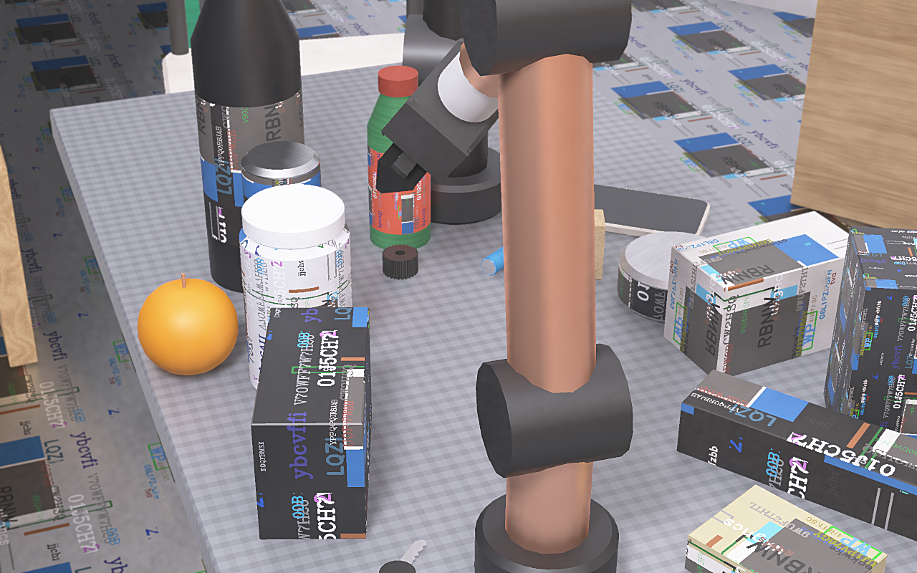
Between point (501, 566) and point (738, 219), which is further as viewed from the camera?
point (738, 219)

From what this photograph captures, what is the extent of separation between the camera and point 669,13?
12.706ft

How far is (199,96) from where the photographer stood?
3.437 ft

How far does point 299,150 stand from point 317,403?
0.23 m

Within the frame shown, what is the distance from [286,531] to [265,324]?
0.15m

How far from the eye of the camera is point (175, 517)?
2.10 metres

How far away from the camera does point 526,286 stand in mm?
742

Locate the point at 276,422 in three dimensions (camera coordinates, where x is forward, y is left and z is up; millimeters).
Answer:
(828, 101, -75)

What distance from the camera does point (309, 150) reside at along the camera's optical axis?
1012mm

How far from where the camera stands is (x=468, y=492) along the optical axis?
908 mm

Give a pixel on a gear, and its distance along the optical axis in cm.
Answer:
(400, 261), 112.3 cm

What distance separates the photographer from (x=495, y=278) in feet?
3.72

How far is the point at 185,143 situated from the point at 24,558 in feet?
3.00

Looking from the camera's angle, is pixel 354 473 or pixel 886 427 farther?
pixel 886 427

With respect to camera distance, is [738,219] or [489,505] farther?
[738,219]

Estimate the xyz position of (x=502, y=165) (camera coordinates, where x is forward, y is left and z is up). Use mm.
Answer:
(733, -22, 59)

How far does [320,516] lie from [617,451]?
0.615ft

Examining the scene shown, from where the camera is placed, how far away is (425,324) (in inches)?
42.33
